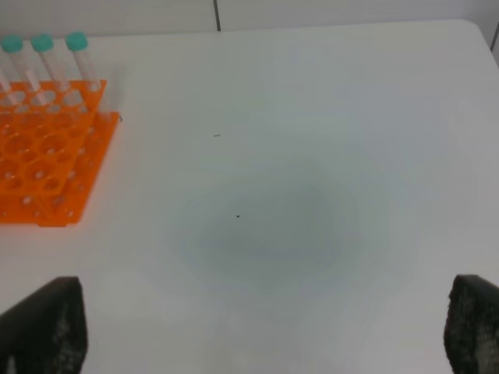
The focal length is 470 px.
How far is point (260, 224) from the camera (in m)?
0.387
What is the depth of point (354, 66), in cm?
53.1
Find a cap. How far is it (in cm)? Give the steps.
Pixel: (76, 42)
Opposite edges: (66, 45), (85, 38)
Apparent size = sqrt((85 - 66)^2 + (45 - 38)^2) = 20 px
True size ≈ 1.7 cm
Distance = focal length * true size / apparent size = 470 * 1.7 / 20 = 40.0 cm
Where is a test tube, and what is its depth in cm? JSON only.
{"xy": [42, 43], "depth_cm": 41.2}
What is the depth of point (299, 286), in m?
0.350
